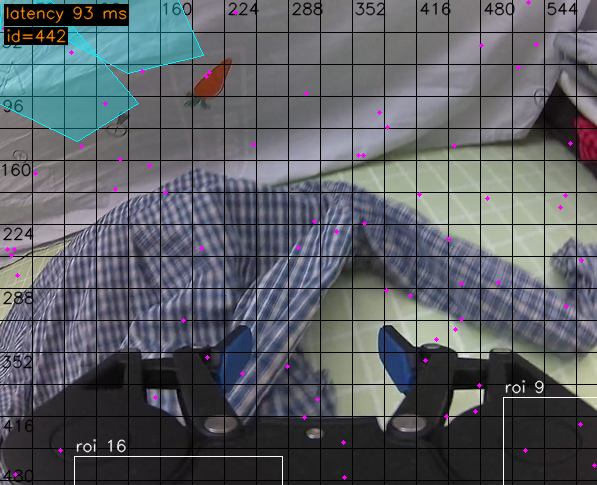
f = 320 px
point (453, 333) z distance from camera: 9.0 inches
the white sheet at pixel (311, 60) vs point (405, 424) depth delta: 10.5 inches
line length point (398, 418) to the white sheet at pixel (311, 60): 14.1 inches
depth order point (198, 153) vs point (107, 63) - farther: Point (198, 153)
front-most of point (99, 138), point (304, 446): Point (304, 446)
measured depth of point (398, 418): 2.2 inches
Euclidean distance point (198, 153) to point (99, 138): 5.7 inches
